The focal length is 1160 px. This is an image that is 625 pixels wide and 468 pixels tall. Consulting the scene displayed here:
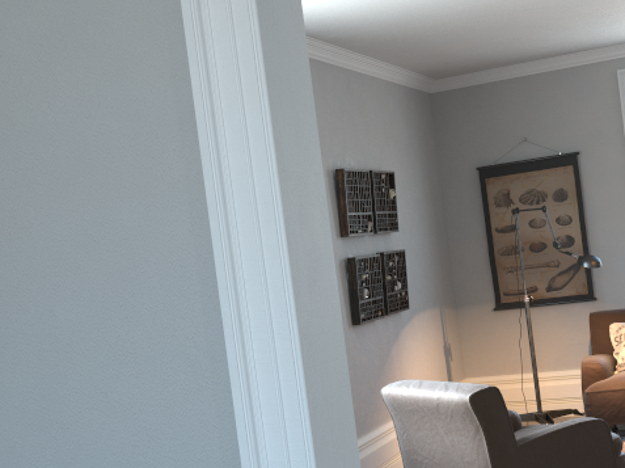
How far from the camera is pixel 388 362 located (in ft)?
25.1

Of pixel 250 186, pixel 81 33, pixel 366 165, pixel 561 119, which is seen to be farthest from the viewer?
pixel 561 119

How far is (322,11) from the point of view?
6173 mm

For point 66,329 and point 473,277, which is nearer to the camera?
point 66,329

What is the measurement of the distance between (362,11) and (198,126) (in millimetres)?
4366

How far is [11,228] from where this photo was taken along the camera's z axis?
230 centimetres

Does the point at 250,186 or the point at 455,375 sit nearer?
the point at 250,186

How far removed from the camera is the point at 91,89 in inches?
87.3

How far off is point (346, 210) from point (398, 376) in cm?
137

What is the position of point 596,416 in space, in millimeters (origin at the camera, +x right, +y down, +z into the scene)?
(1871, 1204, 7717)

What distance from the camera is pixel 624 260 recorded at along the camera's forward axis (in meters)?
8.91

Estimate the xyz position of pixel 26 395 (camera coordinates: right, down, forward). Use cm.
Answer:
(-57, 32, 229)

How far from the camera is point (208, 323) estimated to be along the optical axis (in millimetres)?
2139

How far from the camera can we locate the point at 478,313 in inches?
367

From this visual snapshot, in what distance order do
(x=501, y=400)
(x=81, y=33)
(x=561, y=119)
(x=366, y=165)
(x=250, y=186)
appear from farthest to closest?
(x=561, y=119) → (x=366, y=165) → (x=501, y=400) → (x=81, y=33) → (x=250, y=186)

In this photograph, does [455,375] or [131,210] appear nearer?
[131,210]

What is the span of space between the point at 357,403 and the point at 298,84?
16.4ft

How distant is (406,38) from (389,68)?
0.97 m

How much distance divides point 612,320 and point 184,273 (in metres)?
6.65

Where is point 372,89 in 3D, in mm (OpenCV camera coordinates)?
(408, -981, 8063)

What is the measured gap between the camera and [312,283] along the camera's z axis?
7.05ft

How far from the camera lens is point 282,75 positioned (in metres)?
2.14

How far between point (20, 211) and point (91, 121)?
0.24 m
